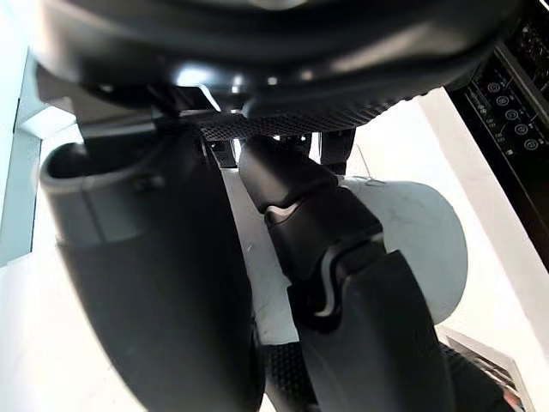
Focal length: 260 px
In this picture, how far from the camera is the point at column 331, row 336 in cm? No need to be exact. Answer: 6 centimetres
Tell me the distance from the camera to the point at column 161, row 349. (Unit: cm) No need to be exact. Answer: 6 centimetres
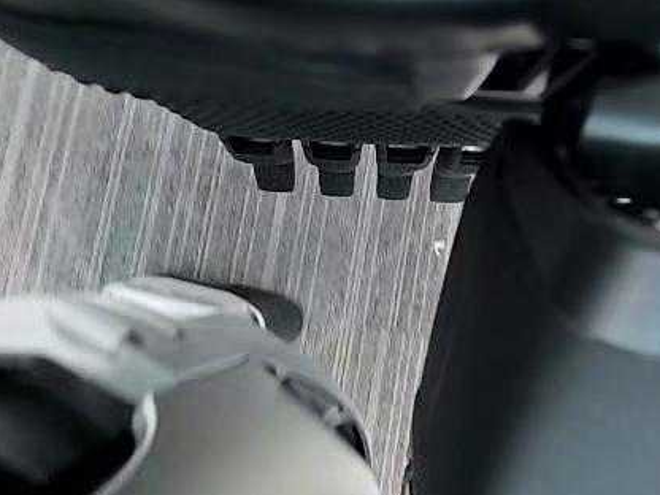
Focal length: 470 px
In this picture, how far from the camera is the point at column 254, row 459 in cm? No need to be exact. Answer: 9 centimetres
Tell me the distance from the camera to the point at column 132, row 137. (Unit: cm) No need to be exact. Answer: 60 centimetres
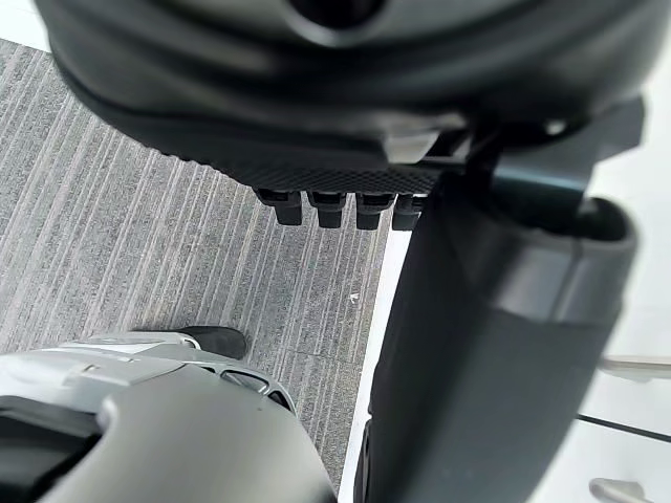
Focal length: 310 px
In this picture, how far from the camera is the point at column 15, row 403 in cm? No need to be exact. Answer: 8 centimetres
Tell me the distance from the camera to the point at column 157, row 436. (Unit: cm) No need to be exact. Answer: 8 centimetres
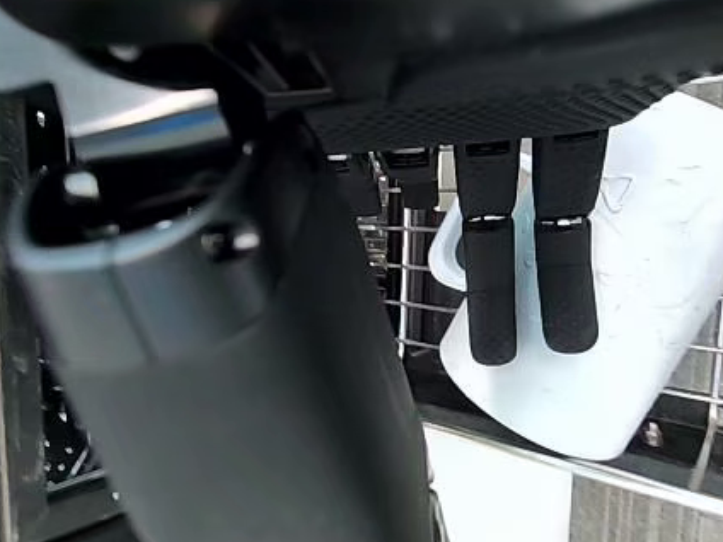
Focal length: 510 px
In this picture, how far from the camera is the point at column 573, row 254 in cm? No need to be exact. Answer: 13 centimetres
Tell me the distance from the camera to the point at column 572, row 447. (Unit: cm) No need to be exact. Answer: 17 centimetres
